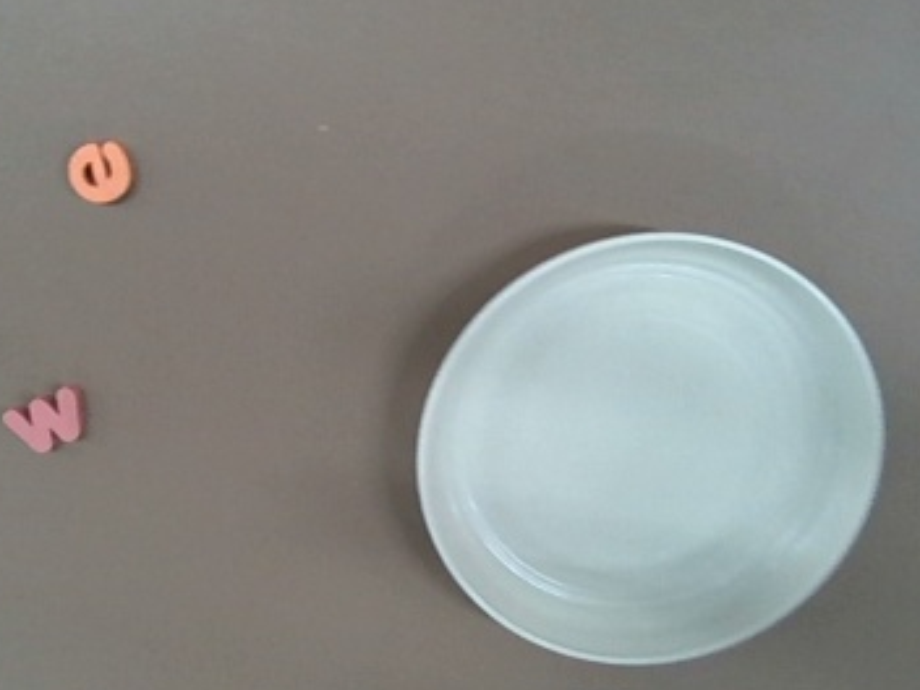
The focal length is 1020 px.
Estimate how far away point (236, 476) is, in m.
0.47
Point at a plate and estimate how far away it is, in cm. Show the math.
Pixel: (654, 422)
Edges: (419, 448), (882, 448)
Size in the image = 882 - 419 = 463 px
Physical size: about 19.7 cm
Distance = focal length * physical size / size in the image = 1020 * 19.7 / 463 = 43.4 cm
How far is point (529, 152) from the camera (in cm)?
42.5
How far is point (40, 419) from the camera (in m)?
0.46
